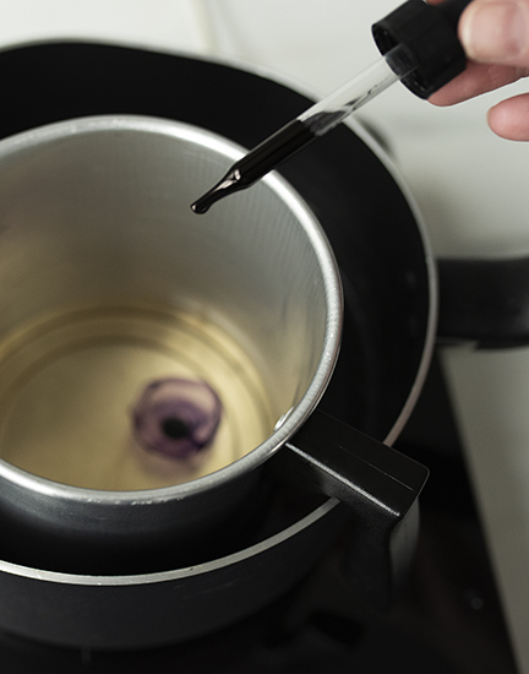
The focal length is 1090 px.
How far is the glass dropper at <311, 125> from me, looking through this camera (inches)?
11
